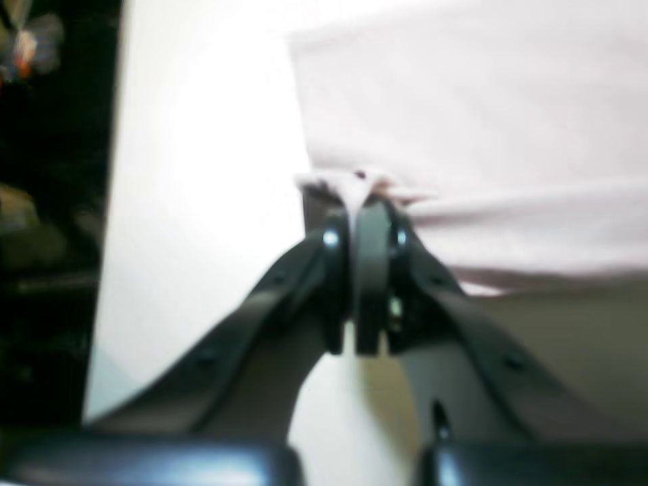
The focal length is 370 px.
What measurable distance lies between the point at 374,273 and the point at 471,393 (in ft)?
0.130

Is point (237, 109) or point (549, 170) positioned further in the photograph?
point (237, 109)

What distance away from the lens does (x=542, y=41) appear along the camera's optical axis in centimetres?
29.1

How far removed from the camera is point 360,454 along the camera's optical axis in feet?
0.878

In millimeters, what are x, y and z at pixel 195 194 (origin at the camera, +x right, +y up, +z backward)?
(-124, 47, -372)

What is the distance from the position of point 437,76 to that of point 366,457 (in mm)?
310

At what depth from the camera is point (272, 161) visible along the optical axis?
0.357 metres

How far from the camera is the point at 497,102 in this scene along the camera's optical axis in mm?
283

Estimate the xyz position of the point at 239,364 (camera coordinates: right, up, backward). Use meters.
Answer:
(-0.014, -0.021, -0.064)

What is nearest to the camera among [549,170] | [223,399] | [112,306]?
[223,399]

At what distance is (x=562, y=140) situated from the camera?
10.21 inches

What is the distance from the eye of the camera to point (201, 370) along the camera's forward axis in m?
0.064

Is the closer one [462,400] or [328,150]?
[462,400]

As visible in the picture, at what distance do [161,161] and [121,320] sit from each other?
161 mm

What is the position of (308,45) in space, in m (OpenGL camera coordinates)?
(-0.014, 0.197, -0.371)

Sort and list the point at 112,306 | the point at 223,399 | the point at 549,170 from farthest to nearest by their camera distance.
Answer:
1. the point at 112,306
2. the point at 549,170
3. the point at 223,399

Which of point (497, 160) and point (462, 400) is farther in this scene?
point (497, 160)

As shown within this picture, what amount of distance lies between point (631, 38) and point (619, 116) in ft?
0.251

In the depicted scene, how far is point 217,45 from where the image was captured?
1.376ft

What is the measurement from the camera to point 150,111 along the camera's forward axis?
0.417 metres

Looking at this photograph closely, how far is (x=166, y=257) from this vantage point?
360 millimetres

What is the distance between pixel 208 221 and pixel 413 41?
250mm

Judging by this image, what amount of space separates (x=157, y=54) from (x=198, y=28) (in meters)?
0.056
